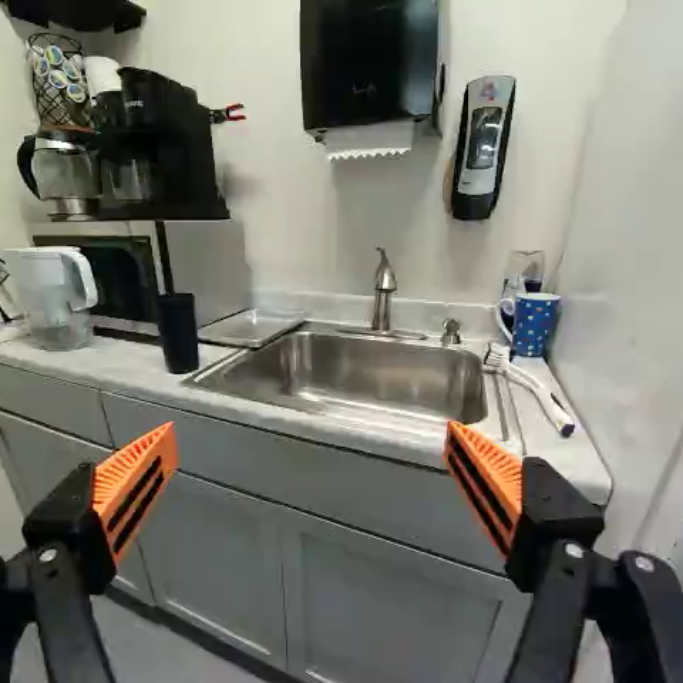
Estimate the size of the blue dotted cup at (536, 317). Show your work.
Real size ≈ 14.5 cm
Edge pixels: (532, 356), (539, 293)
Apparent size = sqrt((539 - 532)^2 + (356 - 293)^2) = 63 px
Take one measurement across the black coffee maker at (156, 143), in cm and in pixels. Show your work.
Real size ≈ 28.5 cm
Edge pixels: (98, 146), (211, 141)
Apparent size = sqrt((211 - 98)^2 + (146 - 141)^2) = 113 px
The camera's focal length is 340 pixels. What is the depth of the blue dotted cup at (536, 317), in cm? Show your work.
Distance from the camera = focal length * real size / apparent size = 340 * 14.5 / 63 = 78.3 cm
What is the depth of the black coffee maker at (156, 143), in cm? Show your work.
Distance from the camera = focal length * real size / apparent size = 340 * 28.5 / 113 = 85.8 cm
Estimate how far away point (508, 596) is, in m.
0.515
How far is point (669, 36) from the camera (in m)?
0.402
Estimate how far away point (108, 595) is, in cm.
102.6
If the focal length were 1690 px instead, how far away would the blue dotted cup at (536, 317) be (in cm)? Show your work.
Distance from the camera = focal length * real size / apparent size = 1690 * 14.5 / 63 = 389.0 cm
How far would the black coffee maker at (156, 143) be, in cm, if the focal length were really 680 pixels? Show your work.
Distance from the camera = focal length * real size / apparent size = 680 * 28.5 / 113 = 171.5 cm
